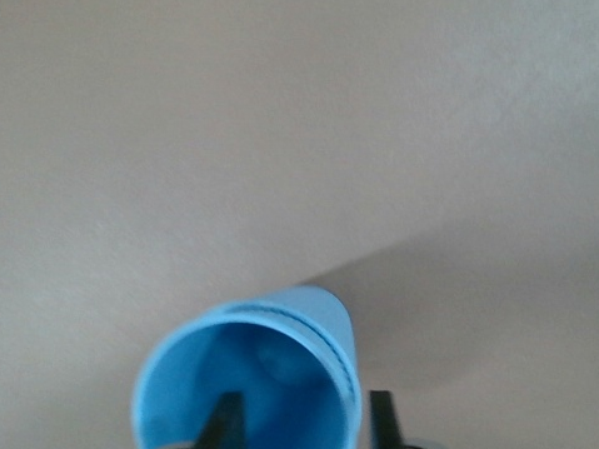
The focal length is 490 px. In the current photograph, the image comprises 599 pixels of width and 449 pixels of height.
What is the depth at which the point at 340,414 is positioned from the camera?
0.217 meters

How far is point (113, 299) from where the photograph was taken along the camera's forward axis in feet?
1.054

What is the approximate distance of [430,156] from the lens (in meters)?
0.276

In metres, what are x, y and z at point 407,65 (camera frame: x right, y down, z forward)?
(0.062, -0.091, 0.276)

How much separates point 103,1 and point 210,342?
0.226m

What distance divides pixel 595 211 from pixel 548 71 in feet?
0.272

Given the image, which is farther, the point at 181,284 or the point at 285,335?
the point at 181,284

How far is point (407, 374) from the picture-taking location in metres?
0.286

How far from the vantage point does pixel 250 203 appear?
29.8cm

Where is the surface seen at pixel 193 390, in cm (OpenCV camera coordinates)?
(-4.3, 6.7, 19.7)

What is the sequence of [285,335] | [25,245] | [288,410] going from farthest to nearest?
[25,245] > [285,335] > [288,410]

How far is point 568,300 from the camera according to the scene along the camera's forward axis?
26.5 cm

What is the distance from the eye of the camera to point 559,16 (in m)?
0.257

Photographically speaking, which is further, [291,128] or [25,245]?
[25,245]

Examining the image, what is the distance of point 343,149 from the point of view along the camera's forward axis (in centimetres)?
28.6

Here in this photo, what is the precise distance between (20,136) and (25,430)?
20.0 cm

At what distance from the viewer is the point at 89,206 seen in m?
0.322

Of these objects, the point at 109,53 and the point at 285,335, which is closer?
the point at 285,335

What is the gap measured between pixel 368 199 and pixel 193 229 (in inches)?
4.34

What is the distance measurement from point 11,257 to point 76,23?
0.158 m

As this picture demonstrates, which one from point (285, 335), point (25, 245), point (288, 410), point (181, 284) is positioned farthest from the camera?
point (25, 245)

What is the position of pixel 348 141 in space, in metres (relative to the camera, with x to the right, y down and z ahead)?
(0.029, -0.048, 0.285)

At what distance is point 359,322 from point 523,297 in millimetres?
97
